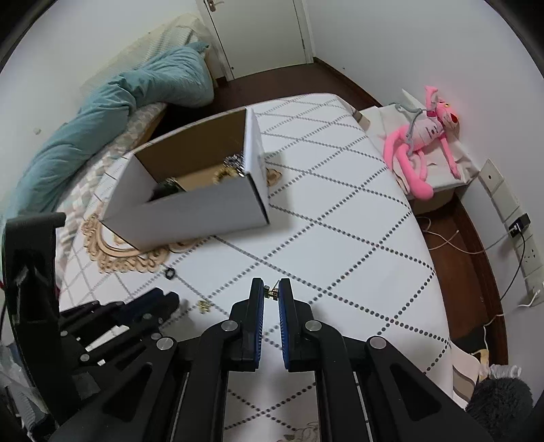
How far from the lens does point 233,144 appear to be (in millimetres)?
251

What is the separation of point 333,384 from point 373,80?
4.310 ft

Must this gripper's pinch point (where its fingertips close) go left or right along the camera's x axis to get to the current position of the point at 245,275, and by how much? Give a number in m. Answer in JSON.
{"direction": "left", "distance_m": 0.024}

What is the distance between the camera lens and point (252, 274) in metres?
0.185

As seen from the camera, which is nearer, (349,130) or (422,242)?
(422,242)

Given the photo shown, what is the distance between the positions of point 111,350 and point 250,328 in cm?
9.2

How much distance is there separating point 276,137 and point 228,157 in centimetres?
7.6

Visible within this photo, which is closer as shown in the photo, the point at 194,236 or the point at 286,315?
the point at 286,315

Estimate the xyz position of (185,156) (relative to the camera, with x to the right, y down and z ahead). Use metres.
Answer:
(-0.116, -0.101, 0.256)

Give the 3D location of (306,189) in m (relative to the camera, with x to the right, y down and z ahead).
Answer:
(0.039, -0.045, 0.220)

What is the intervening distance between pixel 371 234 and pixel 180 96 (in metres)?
1.056

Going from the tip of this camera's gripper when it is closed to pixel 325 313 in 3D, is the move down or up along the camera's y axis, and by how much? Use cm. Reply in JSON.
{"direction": "down", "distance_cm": 2.9}

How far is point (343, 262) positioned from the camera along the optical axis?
6.76 inches

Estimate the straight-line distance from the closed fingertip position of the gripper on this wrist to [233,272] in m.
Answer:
0.071

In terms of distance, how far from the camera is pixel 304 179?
8.97 inches

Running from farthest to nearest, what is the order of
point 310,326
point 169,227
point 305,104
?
point 305,104
point 169,227
point 310,326

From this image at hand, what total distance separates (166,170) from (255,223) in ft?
0.566

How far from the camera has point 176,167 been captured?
26.9 cm

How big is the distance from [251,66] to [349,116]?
2.075 metres

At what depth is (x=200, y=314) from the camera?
0.174 m

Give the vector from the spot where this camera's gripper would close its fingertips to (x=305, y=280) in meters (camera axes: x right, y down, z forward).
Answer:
(0.028, 0.005, 0.043)

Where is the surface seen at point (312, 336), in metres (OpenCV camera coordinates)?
(0.015, 0.039, 0.069)

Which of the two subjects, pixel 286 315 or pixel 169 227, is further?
pixel 169 227

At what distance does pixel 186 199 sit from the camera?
0.534ft

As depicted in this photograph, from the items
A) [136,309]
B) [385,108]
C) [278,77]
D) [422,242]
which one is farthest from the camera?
[278,77]

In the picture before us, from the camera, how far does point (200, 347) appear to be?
0.062m

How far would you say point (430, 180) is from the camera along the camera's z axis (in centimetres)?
46.0
